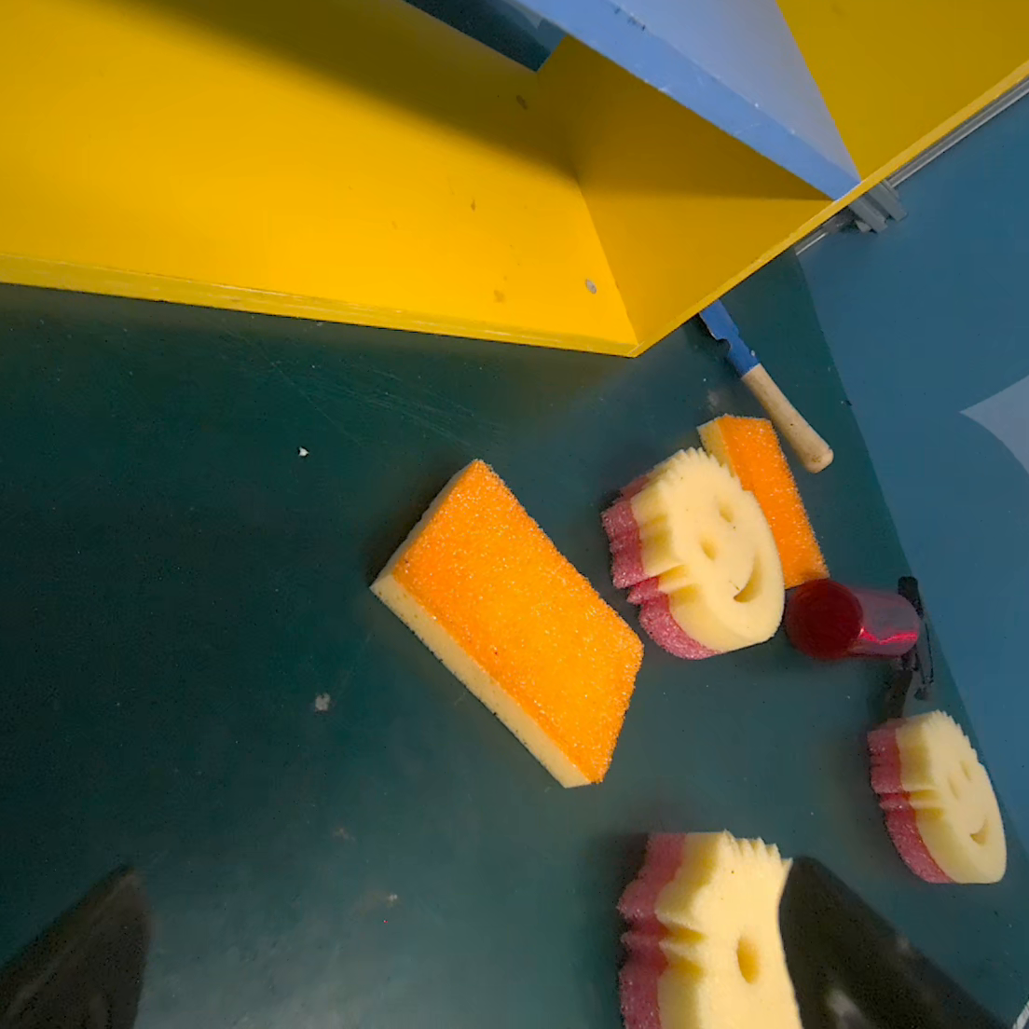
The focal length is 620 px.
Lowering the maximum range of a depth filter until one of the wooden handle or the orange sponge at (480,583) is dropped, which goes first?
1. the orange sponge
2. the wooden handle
2
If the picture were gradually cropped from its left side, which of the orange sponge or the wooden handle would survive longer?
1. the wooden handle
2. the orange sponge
1
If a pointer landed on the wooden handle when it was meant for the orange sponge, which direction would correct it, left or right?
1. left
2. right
1
